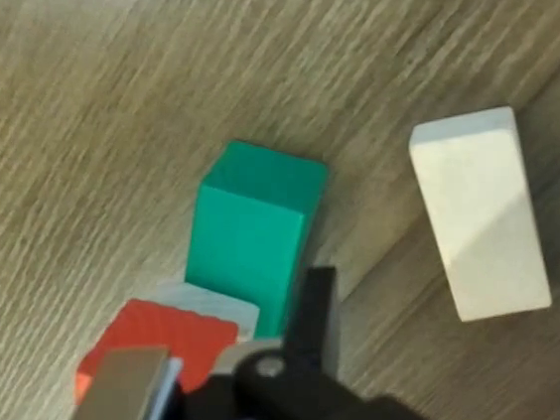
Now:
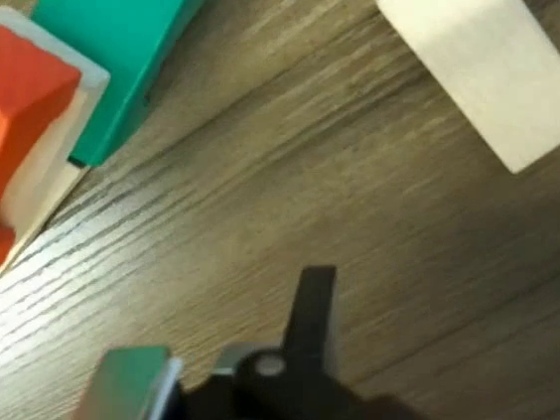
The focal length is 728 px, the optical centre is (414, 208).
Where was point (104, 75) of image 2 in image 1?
[254, 312]
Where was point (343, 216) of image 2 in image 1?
[486, 345]
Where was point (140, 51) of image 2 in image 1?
[276, 281]
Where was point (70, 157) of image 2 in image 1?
hidden
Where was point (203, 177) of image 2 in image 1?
[355, 342]
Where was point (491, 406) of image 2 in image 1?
out of view
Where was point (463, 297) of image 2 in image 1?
out of view
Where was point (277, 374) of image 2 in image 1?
on the gripper
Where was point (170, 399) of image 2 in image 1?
on the gripper
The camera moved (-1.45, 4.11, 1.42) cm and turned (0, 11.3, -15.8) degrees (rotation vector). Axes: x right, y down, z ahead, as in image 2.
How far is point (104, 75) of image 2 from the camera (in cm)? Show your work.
Match in image 1: (254, 312)
Lens distortion: small
Corrected for the turn = (254, 312) rotated by (0, -11.3, 15.8) degrees = (72, 248)
Shift in y = 248 - 75 = 173 px
Pixels from centre = 248 - 208 = 40 px
Depth = (focal length * move down - pixels from centre * move ahead) / shift = (728 * 4.11 - 40 * 1.42) / 173 = (2992.08 - 56.8) / 173 = 2935.28 / 173 = 17.0 cm
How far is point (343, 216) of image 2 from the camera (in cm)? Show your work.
Match in image 1: (486, 345)
Lens distortion: small
Corrected for the turn = (486, 345) rotated by (0, -11.3, 15.8) degrees = (303, 340)
Shift in y = 340 - 216 = 124 px
Pixels from centre = 340 - 208 = 132 px
Depth = (focal length * move down - pixels from centre * move ahead) / shift = (728 * 4.11 - 132 * 1.42) / 124 = (2992.08 - 187.44) / 124 = 2804.64 / 124 = 22.6 cm
